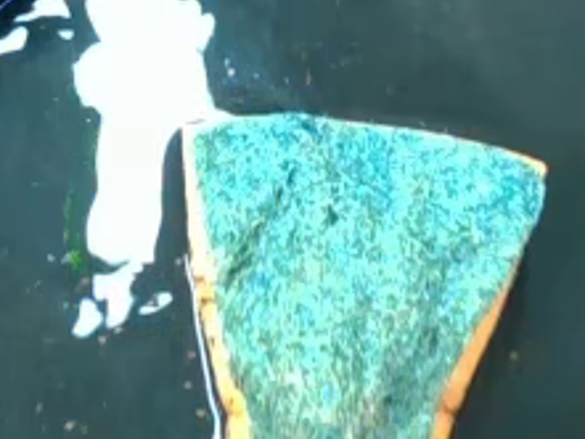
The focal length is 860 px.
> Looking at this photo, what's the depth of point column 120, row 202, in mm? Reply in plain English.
152 mm from the camera.
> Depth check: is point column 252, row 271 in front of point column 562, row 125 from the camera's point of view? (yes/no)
Yes.
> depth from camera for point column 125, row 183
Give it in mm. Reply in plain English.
152 mm.
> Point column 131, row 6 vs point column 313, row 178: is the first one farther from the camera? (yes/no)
Yes.
